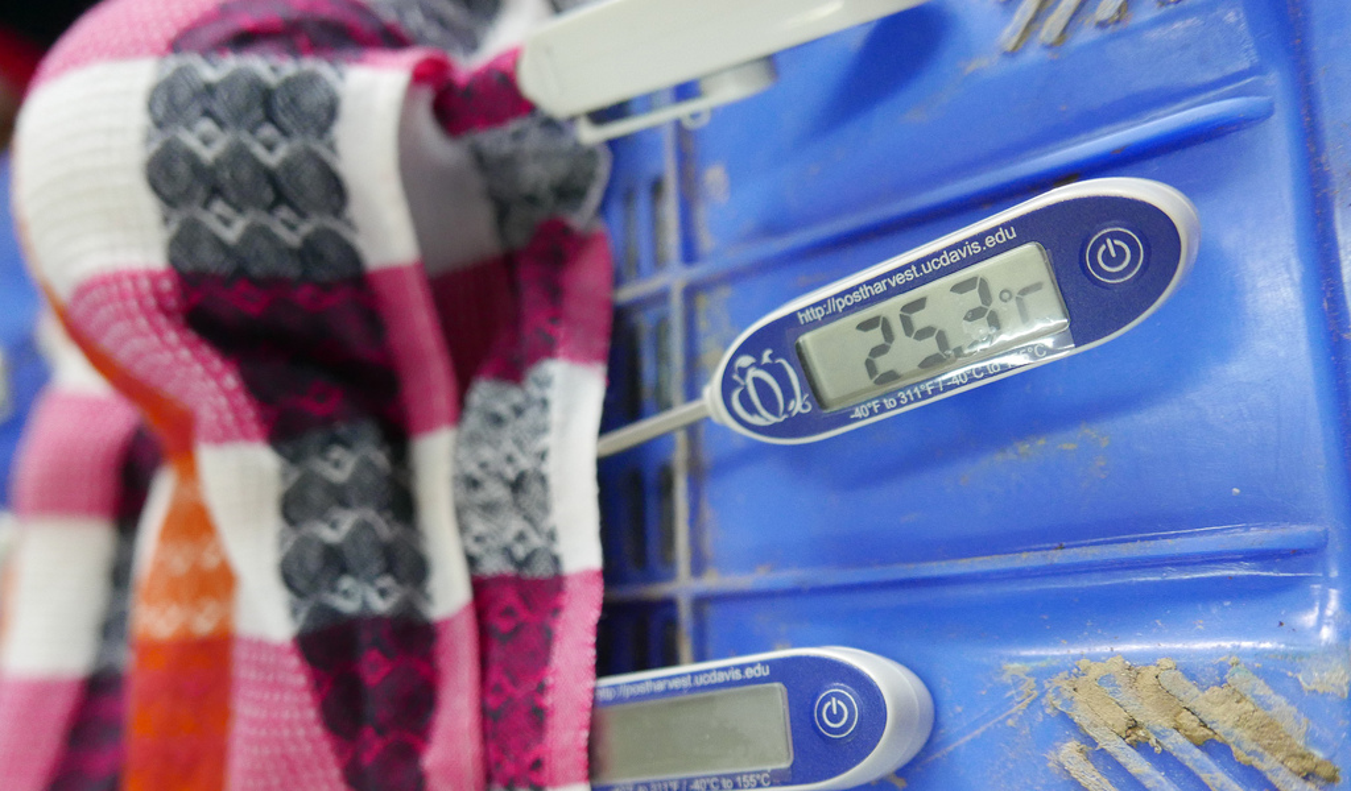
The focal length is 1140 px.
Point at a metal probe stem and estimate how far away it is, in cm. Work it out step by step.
Pixel: (652, 429)
Edges: (596, 450), (707, 405)
Apparent span = sqrt((707 - 596)**2 + (450 - 405)**2) = 120 px
Real span ~ 2.3 cm
Distance from the camera = focal length * real span / apparent span = 1140 * 2.3 / 120 = 21.9 cm
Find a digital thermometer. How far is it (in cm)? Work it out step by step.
Pixel: (949, 317)
Edges: (600, 454), (1195, 219)
Apparent span = sqrt((1195 - 600)**2 + (454 - 219)**2) = 640 px
Real span ~ 10.2 cm
Distance from the camera = focal length * real span / apparent span = 1140 * 10.2 / 640 = 18.2 cm
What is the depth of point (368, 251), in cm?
22.4
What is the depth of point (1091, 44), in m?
0.19
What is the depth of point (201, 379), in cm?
21.3
